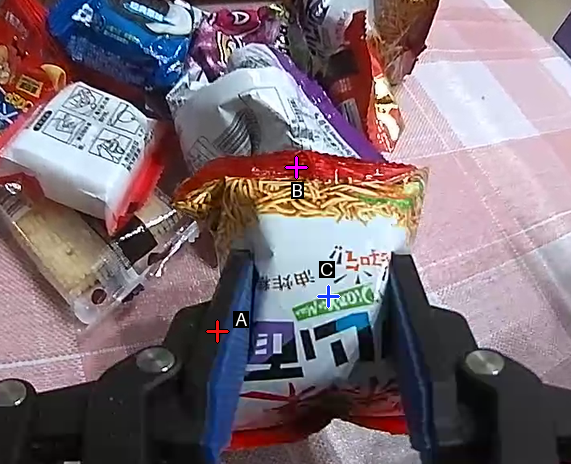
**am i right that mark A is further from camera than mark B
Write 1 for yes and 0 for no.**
0

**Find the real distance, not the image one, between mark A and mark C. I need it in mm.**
31 millimetres

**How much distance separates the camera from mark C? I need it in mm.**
110 millimetres

